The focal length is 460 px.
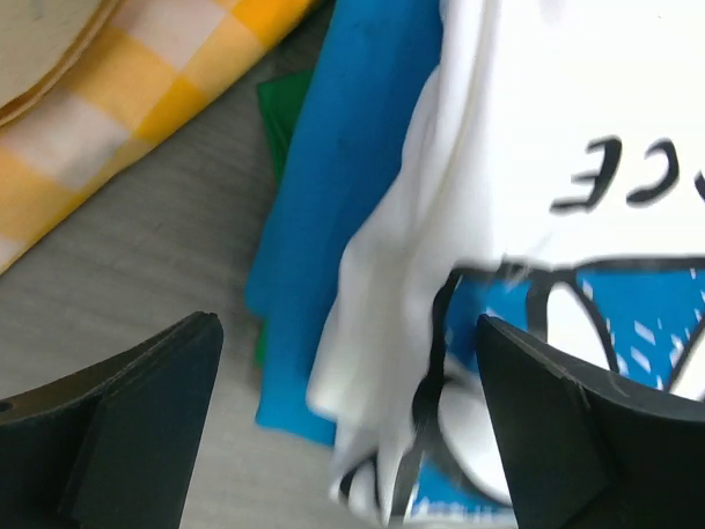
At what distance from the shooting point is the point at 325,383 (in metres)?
0.152

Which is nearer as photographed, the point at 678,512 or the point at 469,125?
the point at 678,512

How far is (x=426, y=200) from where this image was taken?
0.445ft

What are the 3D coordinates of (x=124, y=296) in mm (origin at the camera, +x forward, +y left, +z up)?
(172, 86, -12)

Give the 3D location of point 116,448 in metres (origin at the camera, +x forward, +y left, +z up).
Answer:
(0.084, 0.044, -0.034)

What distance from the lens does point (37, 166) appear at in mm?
141

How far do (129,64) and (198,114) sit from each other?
0.103ft

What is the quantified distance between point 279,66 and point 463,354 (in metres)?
0.130

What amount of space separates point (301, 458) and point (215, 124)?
0.493ft

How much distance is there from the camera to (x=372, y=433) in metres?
0.151

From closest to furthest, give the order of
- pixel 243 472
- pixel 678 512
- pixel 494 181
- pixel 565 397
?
pixel 678 512 < pixel 565 397 < pixel 494 181 < pixel 243 472

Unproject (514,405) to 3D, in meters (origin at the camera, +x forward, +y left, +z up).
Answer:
(0.114, -0.041, -0.036)

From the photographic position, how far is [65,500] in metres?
0.069

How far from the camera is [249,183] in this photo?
7.21 inches

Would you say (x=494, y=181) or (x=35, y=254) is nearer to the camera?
(x=494, y=181)

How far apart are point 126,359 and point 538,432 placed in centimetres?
9.3

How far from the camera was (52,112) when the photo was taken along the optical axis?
13.7cm

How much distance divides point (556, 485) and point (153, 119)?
15.3 cm

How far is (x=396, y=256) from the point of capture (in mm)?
141

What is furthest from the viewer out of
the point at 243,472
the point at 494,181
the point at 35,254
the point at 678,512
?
the point at 243,472

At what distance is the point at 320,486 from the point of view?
0.214m

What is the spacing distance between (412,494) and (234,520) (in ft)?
0.331

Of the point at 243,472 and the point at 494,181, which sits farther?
the point at 243,472
